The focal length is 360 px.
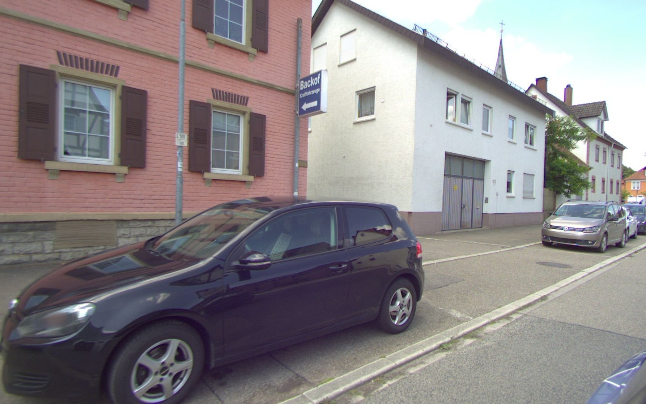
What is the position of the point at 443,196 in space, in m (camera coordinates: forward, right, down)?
(15.03, 5.06, -0.23)

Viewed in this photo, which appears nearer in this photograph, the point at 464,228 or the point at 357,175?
the point at 357,175

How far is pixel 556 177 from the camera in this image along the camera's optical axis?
25614 millimetres

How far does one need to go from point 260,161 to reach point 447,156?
9673mm

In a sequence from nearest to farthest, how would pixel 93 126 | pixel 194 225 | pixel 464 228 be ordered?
pixel 194 225 < pixel 93 126 < pixel 464 228

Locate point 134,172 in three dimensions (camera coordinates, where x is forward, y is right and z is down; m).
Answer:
(7.36, -3.84, -0.57)

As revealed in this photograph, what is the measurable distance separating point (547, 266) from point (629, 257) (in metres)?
4.27

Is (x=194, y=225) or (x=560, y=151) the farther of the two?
(x=560, y=151)

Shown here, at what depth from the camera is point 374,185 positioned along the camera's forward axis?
15052 millimetres

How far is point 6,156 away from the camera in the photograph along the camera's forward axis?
6041mm

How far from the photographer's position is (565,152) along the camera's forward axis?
24.9 m

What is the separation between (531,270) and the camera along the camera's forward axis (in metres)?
7.79

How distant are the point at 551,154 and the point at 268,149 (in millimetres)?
27103

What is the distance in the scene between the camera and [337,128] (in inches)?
666

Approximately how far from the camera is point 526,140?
2083cm

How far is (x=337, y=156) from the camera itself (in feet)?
55.3

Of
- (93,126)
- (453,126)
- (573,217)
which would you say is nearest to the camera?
(93,126)

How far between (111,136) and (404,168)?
997cm

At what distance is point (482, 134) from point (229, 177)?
13288 mm

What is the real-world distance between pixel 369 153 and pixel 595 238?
8333 mm

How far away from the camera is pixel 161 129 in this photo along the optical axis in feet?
25.2

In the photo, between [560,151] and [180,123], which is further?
[560,151]

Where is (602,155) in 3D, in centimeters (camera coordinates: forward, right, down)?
(3208, 2520, -404)
